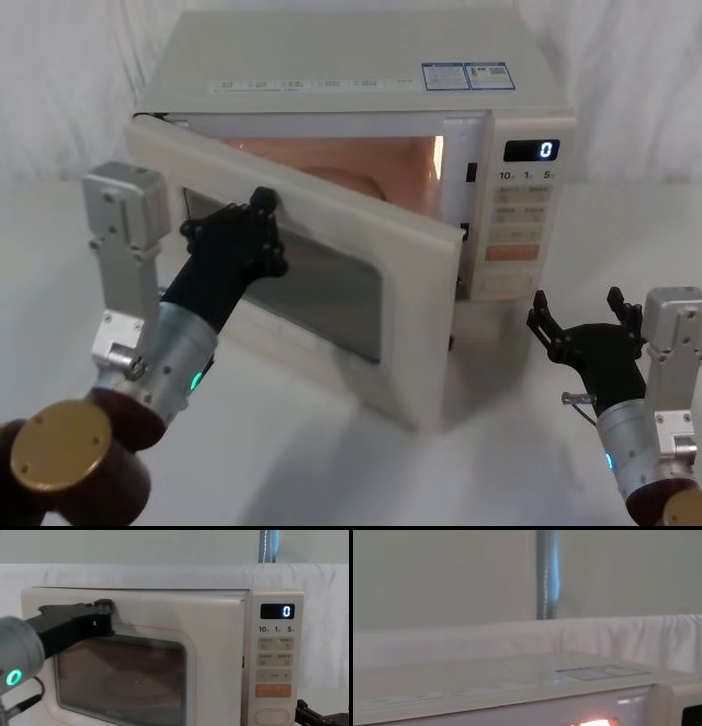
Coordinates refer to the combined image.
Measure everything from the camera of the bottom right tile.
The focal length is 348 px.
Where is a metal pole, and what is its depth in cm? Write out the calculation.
Location: (545, 543)
Opposite edges: (536, 544), (558, 543)
Span in pixels = sqrt((558 - 536)^2 + (544 - 543)^2) = 22 px
Real span: about 6.0 cm
Depth = focal length * real span / span in pixels = 348 * 6.0 / 22 = 94.9 cm
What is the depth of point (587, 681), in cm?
36.7
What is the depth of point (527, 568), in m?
0.892
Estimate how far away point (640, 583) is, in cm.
102.0
